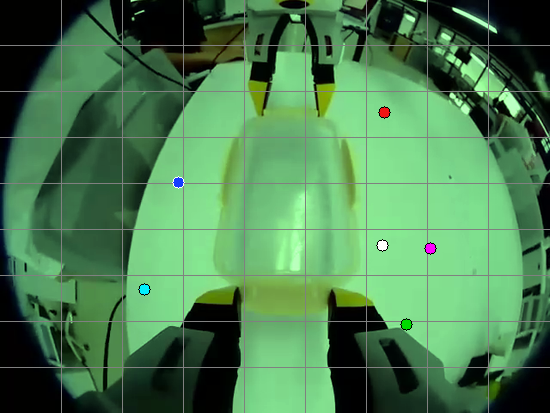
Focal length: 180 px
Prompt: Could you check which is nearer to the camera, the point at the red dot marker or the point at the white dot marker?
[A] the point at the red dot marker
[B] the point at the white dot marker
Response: [B] the point at the white dot marker

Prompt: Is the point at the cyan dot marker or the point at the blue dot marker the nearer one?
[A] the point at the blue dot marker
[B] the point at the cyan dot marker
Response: [B] the point at the cyan dot marker

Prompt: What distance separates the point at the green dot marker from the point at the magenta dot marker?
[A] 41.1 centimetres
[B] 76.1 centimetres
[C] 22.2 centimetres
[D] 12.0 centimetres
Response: [D] 12.0 centimetres

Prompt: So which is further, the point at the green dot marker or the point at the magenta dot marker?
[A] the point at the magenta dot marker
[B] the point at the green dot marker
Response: [A] the point at the magenta dot marker

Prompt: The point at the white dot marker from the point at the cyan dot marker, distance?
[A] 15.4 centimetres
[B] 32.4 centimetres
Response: [B] 32.4 centimetres

